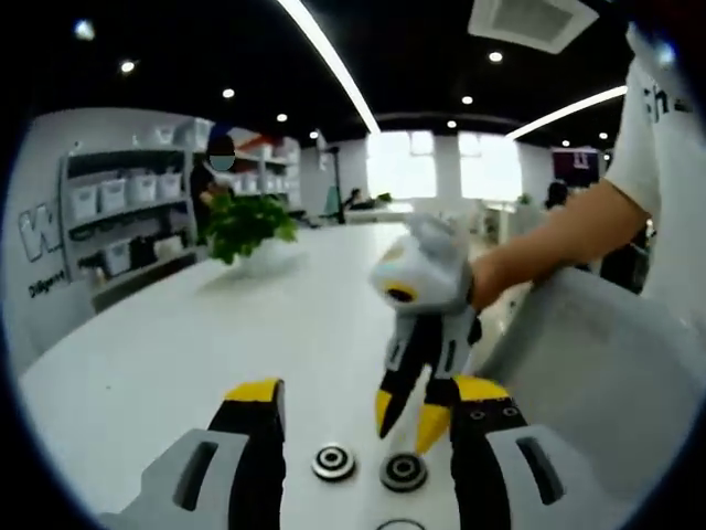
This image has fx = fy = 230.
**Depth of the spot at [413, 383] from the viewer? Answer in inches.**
Around 8.0 inches

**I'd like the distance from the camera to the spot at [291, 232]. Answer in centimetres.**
Around 79.4 centimetres

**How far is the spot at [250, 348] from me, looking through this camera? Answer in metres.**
Around 0.376 metres

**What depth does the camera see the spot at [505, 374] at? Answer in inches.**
Around 8.8 inches

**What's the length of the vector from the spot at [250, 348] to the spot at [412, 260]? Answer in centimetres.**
Around 34.6 centimetres

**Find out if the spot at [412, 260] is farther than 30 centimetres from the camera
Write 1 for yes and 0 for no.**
0

